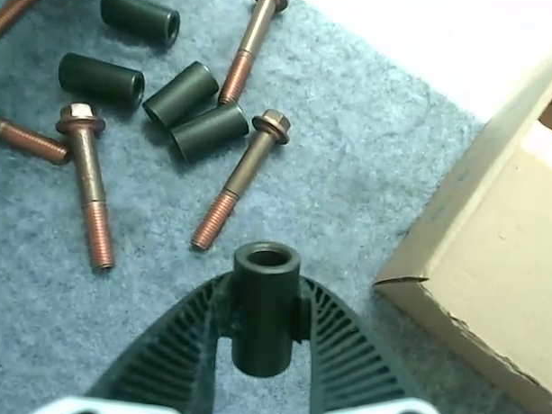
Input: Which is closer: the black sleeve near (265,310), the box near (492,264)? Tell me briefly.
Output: Closer: the black sleeve
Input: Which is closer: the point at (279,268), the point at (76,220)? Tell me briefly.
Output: Closer: the point at (279,268)
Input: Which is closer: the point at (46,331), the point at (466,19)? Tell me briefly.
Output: Closer: the point at (46,331)
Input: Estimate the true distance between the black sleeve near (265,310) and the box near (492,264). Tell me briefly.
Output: Estimated: 0.144 m.
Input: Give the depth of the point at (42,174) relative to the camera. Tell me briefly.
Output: Close to 0.191 m.
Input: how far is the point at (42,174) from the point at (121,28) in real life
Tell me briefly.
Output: Around 0.082 m, point to point.
